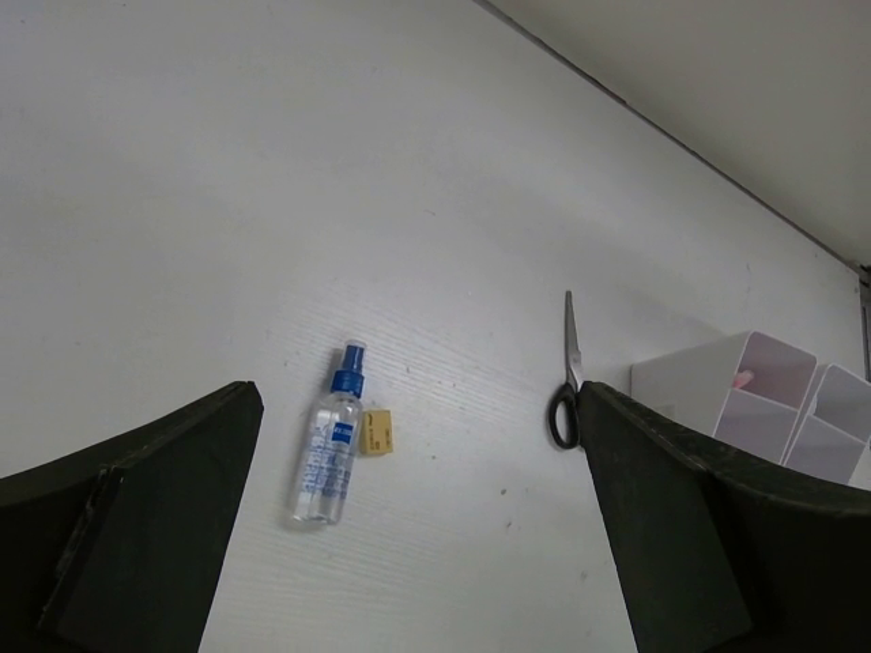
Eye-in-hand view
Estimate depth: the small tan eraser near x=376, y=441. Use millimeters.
395 mm.
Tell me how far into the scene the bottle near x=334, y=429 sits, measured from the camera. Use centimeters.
36.5 cm.
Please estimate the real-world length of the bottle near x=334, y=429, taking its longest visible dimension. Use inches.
5.1 in.
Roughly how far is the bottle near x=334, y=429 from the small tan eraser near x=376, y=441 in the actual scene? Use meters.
0.042 m.
